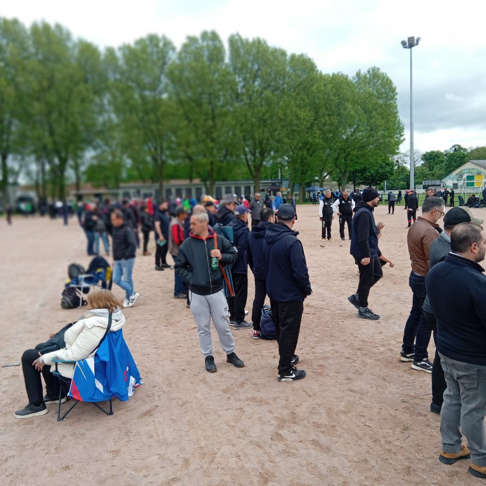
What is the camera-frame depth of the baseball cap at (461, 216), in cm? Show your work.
Edge pixels: (443, 220), (483, 219)
True size across the view ≈ 30.8 cm
Size in pixels = √((483 − 443)² + (220 − 219)²) = 40 px
Focal length ≈ 520 px
Distance = focal length × true size ÷ size in pixels = 520 × 30.8 ÷ 40 = 400.4 cm
